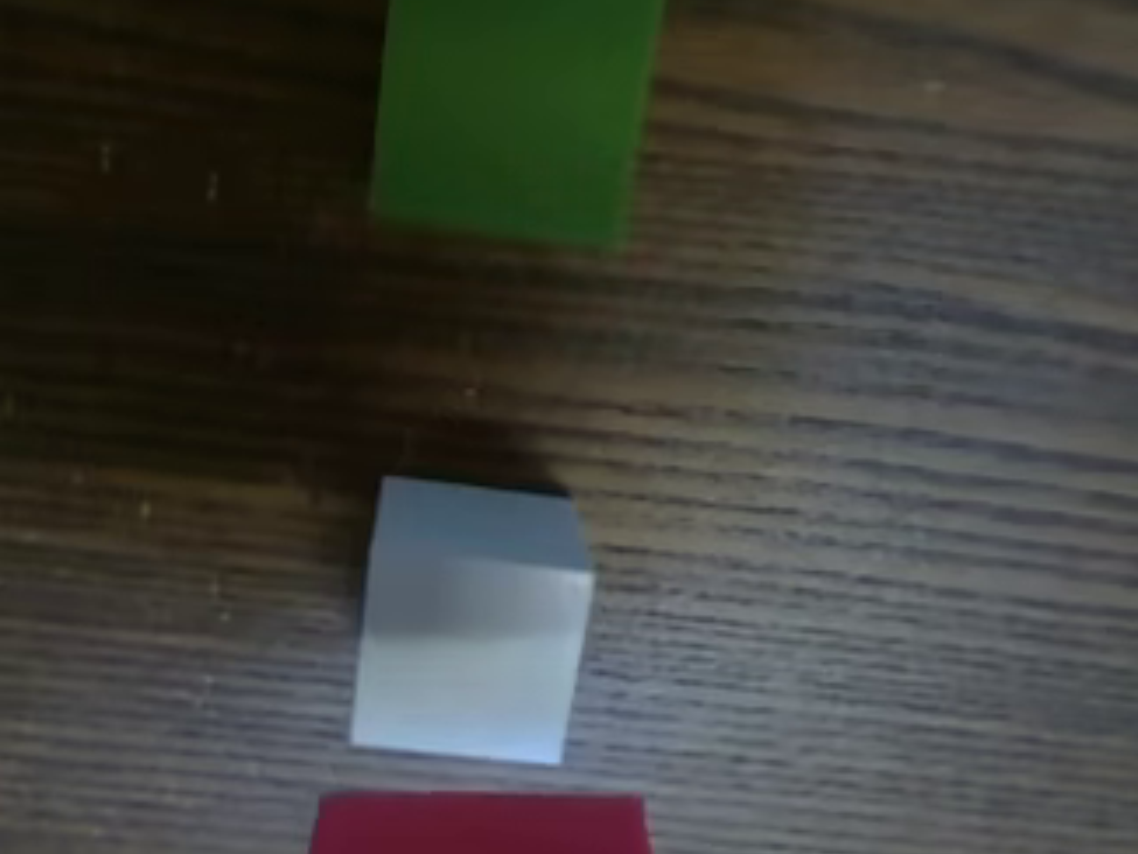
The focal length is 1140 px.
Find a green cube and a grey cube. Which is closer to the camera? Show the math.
Green cube: pixel (523, 33), depth ≈ 10.8 cm
Grey cube: pixel (481, 575), depth ≈ 13.2 cm
Compare the depths: 10.8 < 13.2
Closer: green cube
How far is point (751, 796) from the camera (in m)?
0.171
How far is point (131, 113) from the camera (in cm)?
13.4
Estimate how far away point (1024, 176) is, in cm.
13.9
